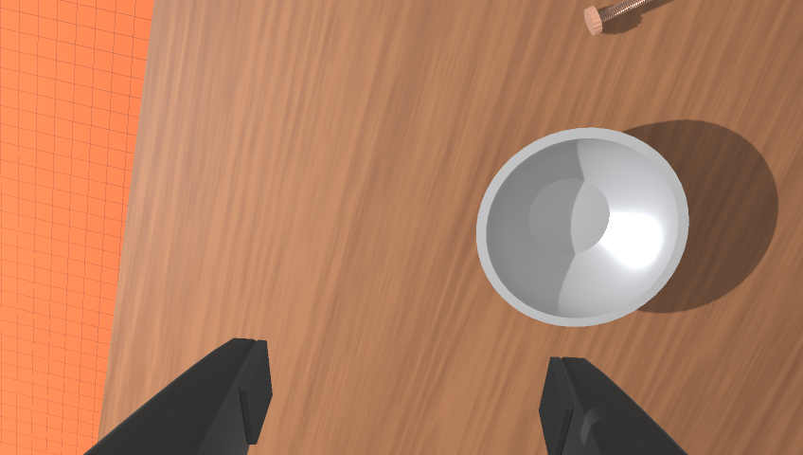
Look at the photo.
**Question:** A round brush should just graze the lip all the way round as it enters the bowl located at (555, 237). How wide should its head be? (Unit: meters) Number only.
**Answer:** 0.084

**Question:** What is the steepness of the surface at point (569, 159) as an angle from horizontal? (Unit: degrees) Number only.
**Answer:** 41

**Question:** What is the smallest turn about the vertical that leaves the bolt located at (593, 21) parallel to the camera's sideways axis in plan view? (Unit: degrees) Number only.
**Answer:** 24

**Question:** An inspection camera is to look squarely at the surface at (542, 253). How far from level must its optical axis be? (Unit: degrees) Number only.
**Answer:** 56

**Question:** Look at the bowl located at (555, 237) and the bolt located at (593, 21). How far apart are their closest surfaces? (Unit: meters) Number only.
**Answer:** 0.042

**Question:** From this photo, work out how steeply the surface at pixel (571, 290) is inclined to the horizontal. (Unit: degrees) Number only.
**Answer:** 45

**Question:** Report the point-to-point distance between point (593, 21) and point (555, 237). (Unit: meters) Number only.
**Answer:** 0.101

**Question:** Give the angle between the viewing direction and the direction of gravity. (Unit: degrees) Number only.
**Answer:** 17

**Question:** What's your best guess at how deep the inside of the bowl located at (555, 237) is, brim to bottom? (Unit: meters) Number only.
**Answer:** 0.025

